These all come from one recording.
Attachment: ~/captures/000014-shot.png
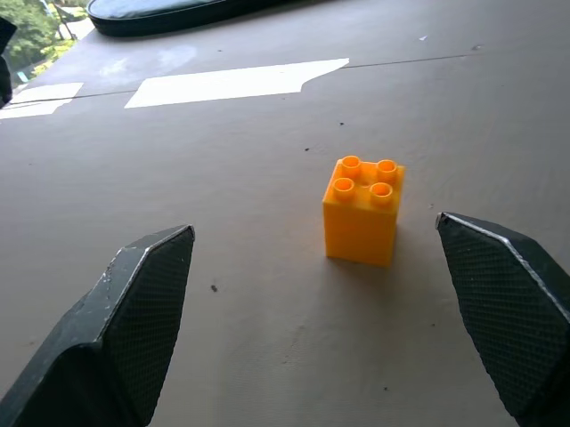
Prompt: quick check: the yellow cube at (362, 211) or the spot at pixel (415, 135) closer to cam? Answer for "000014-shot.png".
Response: The yellow cube at (362, 211)

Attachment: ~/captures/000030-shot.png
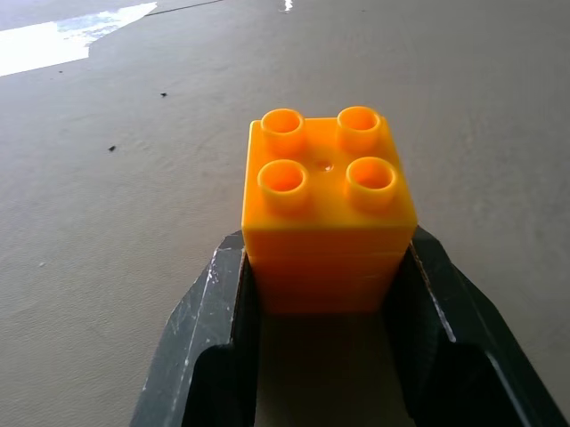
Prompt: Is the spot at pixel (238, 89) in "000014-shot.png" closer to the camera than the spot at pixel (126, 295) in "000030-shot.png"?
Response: No

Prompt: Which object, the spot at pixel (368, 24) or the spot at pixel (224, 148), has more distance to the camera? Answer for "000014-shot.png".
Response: The spot at pixel (368, 24)

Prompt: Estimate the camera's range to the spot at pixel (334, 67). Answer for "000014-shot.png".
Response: About 30.9 centimeters

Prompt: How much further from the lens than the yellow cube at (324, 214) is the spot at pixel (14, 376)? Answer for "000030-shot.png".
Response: About 2.1 centimeters

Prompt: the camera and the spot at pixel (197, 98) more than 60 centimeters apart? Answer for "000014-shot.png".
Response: No

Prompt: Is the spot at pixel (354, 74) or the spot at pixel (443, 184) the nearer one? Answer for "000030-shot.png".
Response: The spot at pixel (443, 184)

